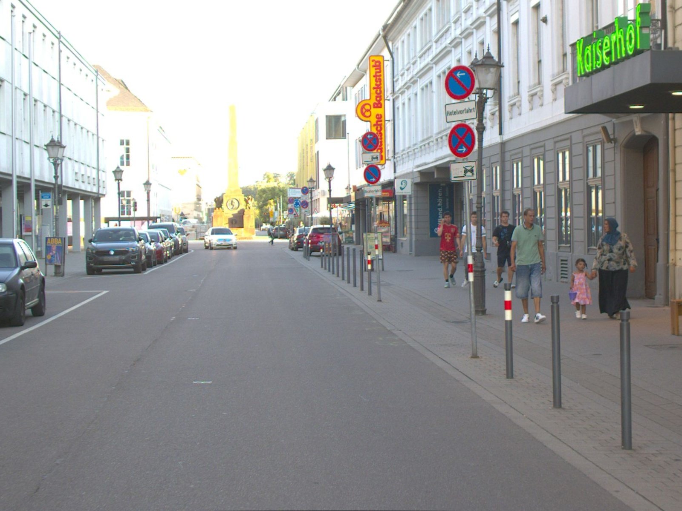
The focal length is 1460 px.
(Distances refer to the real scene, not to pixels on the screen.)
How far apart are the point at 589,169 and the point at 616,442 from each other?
2336 cm

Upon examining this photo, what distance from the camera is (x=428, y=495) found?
8434 millimetres

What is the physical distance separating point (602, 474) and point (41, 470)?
3547 millimetres

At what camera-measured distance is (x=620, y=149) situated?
99.9ft

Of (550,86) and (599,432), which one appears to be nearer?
(599,432)

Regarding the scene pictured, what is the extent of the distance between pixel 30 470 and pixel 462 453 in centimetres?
290

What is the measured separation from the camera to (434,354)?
17.6 m

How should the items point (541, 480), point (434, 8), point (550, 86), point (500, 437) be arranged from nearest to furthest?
point (541, 480)
point (500, 437)
point (550, 86)
point (434, 8)

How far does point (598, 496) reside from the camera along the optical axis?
27.5ft

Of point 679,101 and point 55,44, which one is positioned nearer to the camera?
point 679,101

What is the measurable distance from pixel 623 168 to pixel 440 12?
32.3 metres

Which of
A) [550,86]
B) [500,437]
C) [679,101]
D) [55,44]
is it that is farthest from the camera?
[55,44]

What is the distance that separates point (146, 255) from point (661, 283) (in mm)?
22532

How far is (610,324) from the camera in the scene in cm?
2185

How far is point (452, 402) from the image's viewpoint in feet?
41.9

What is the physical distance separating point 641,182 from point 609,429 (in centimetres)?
1864

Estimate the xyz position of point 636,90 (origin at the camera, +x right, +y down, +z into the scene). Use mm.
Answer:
(4186, -2327, 20752)

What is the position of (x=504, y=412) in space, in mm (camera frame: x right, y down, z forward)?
(1352, 1300, 12140)

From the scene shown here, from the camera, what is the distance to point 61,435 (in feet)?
35.2

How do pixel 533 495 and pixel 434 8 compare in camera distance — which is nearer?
pixel 533 495

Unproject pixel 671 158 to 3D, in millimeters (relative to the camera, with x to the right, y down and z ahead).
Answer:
(6383, -1874, 28321)

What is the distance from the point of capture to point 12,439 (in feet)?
34.7

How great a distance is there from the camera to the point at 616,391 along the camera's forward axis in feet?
45.2
